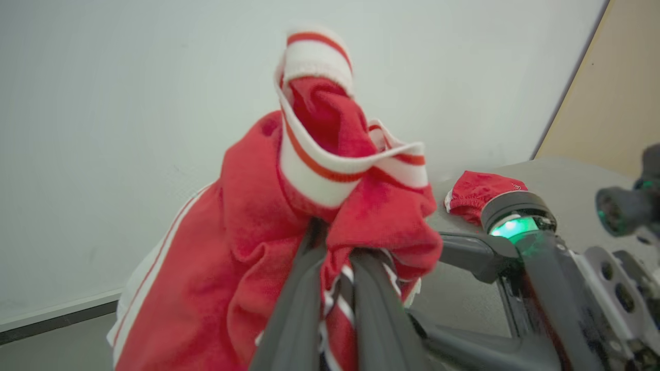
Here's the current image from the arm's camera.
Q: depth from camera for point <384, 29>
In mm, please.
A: About 626 mm
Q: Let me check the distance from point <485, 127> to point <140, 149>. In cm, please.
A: About 120.5 cm
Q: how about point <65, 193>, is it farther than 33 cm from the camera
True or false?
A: True
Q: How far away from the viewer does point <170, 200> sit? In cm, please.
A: About 56.1 cm
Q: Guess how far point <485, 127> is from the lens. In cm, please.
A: About 105.9 cm
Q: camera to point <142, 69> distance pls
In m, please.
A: About 0.430 m
